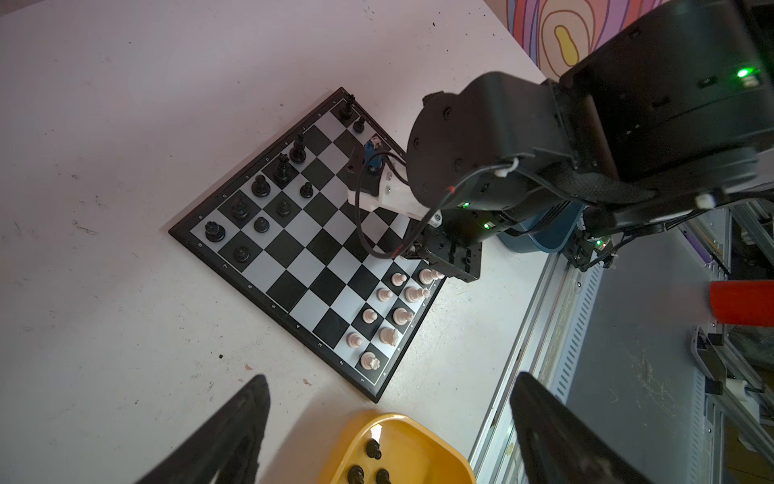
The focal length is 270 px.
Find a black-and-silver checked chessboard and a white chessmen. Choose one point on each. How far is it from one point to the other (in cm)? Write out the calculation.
Black-and-silver checked chessboard: at (310, 276), depth: about 31.7 cm
White chessmen: at (369, 361), depth: about 30.2 cm
Offset in the image plane: about 11.2 cm
Depth offset = 31.7 - 30.2 = 1.5 cm
Total distance = sqrt(offset in the image plane^2 + depth offset^2) = sqrt(11.2^2 + 1.5^2) = 11.3 cm
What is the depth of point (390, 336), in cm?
31.6
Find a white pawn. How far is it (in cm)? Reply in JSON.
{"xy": [369, 315], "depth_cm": 32.2}
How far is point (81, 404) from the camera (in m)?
0.234
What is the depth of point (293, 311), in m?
0.301
